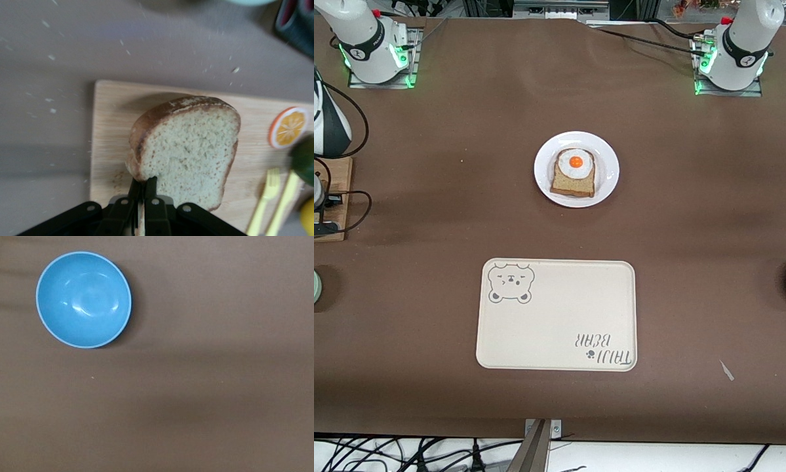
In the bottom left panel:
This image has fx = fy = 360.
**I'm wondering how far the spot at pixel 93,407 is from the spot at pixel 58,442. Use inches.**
3.5 in

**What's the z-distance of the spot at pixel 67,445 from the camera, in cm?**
61.7 cm

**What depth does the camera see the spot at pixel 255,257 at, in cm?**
51.0 cm

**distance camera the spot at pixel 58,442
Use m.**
0.619 m

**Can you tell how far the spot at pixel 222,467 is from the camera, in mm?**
584 mm

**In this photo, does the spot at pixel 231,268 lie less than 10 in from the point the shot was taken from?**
Nope

